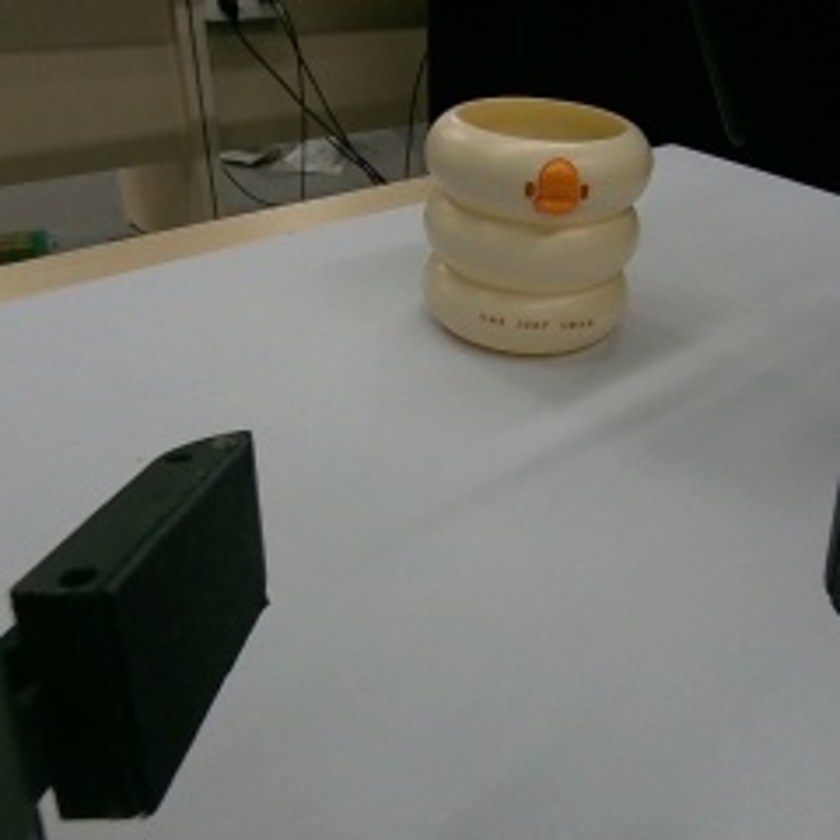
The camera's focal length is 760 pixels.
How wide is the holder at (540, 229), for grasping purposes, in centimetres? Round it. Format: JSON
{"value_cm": 10}
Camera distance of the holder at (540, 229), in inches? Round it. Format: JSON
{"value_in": 13}
